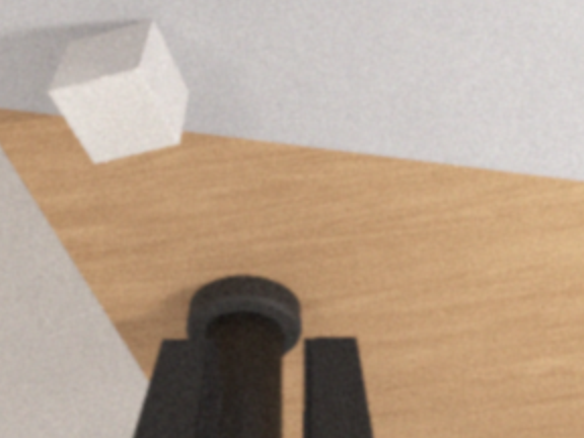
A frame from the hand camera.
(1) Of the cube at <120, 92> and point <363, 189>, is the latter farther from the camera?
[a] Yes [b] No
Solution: a
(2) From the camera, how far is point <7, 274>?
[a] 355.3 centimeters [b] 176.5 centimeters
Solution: b
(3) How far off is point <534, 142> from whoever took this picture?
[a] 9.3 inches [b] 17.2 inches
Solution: b
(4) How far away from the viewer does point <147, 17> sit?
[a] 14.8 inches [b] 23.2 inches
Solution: a
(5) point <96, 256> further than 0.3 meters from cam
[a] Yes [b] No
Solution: a
